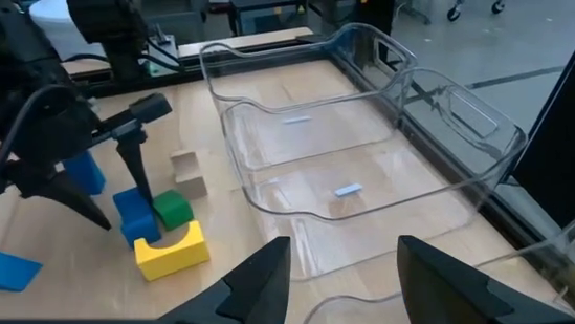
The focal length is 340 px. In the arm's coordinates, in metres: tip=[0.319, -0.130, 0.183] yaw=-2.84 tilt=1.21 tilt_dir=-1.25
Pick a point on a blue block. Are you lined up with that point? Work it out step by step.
Blue block: pixel (6, 272)
Going straight down, the gripper lands: below the picture
Offset right in the picture ≈ -0.303 m
Offset up in the picture ≈ 0.114 m
Picture right, in the arm's axes = (cos(yaw), sin(yaw)) = (cos(-2.84), sin(-2.84)) = (-0.955, -0.297)
Picture up, in the arm's axes = (-sin(yaw), cos(yaw)) = (0.297, -0.955)
Move = offset right × picture right + offset up × picture up = -0.303 × (-0.955, -0.297) + 0.114 × (0.297, -0.955) = (0.323, -0.019) m
New position = tip + move = (0.319, -0.130) + (0.323, -0.019) = (0.642, -0.149) m
Distance to move = √(0.323² + (-0.019)²) = 0.324 m
Lined up (within 0.02 m)? 0.324 ≥ 0.02, so no
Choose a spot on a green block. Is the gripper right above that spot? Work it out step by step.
Green block: pixel (171, 206)
Going straight down, the gripper lands: below the picture
Offset right in the picture ≈ -0.166 m
Offset up in the picture ≈ 0.185 m
Picture right, in the arm's axes = (cos(yaw), sin(yaw)) = (cos(-2.84), sin(-2.84)) = (-0.955, -0.297)
Picture up, in the arm's axes = (-sin(yaw), cos(yaw)) = (0.297, -0.955)
Move = offset right × picture right + offset up × picture up = -0.166 × (-0.955, -0.297) + 0.185 × (0.297, -0.955) = (0.213, -0.127) m
New position = tip + move = (0.319, -0.130) + (0.213, -0.127) = (0.532, -0.257) m
Distance to move = √(0.213² + (-0.127)²) = 0.248 m
Lined up (within 0.02 m)? 0.248 ≥ 0.02, so no
